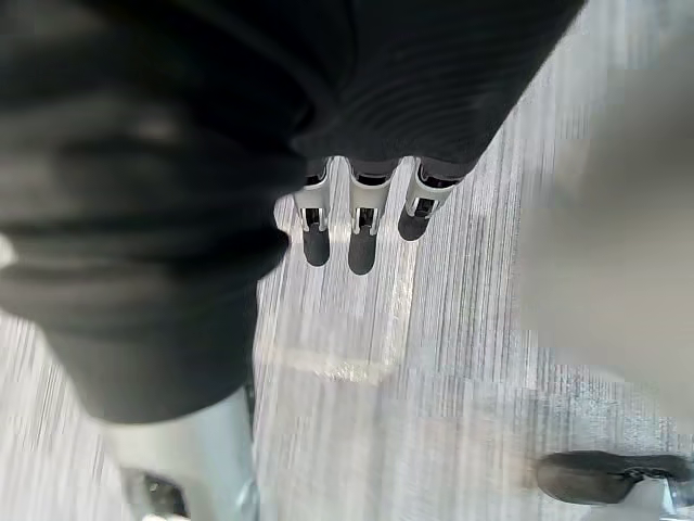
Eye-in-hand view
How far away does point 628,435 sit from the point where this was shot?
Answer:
0.435 meters.
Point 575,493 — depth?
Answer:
0.429 meters.
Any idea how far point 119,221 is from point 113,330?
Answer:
0.017 meters.
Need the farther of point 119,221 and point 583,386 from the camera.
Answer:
Point 583,386.
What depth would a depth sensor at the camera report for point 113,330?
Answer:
0.051 meters.
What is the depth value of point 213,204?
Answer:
0.053 meters.
